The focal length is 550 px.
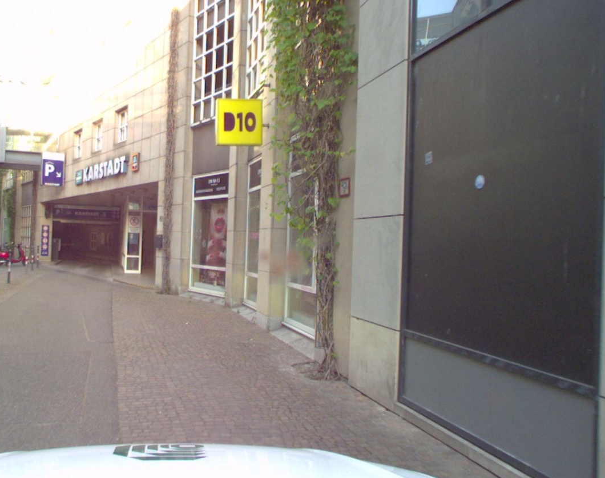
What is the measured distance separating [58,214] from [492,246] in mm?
26872

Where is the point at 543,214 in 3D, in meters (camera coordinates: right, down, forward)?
(1.33, -0.14, 3.77)

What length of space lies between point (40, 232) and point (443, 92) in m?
26.2

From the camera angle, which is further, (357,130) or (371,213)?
(357,130)

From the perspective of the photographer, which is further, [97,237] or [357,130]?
[97,237]

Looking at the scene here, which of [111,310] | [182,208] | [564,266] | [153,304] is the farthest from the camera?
[182,208]

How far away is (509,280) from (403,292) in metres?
1.33

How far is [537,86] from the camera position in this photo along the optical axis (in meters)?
3.83

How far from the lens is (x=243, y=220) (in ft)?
41.4

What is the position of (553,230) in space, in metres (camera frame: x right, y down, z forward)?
(1.35, -0.05, 3.66)

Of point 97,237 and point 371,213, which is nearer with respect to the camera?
point 371,213

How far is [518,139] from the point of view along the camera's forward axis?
396cm

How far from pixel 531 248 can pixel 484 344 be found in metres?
0.79

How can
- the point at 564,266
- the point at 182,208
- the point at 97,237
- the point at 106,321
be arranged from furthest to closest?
the point at 97,237 > the point at 182,208 > the point at 106,321 > the point at 564,266

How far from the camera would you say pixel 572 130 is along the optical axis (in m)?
3.57

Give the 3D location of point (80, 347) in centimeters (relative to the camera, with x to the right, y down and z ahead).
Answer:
(-309, 151, 726)

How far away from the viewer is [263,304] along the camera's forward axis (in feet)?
31.9

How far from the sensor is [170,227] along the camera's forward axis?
1528 centimetres

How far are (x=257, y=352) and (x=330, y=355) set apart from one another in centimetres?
128

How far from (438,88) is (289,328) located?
17.5ft

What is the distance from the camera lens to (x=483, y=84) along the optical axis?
14.3ft

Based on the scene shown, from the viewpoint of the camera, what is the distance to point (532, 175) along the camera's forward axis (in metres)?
3.88

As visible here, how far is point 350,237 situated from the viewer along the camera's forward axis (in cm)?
622
